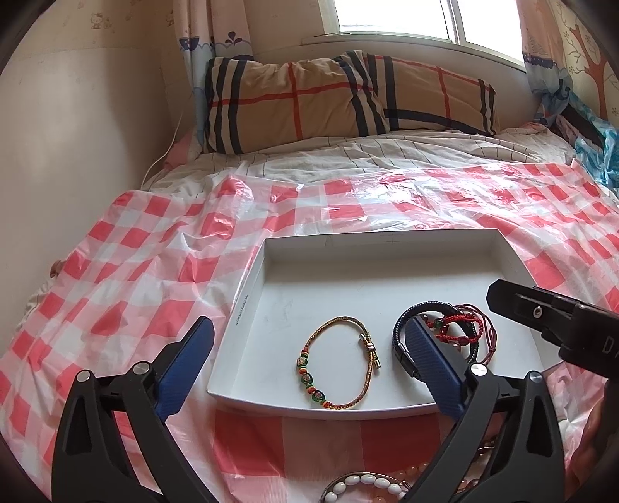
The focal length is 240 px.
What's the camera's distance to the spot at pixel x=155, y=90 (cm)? 72.2 centimetres
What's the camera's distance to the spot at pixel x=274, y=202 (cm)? 46.1 centimetres
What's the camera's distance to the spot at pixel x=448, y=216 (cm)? 32.3 centimetres
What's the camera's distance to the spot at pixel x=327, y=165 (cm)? 58.6 centimetres
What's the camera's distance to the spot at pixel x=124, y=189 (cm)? 63.8 centimetres
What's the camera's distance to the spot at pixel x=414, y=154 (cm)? 57.2 centimetres
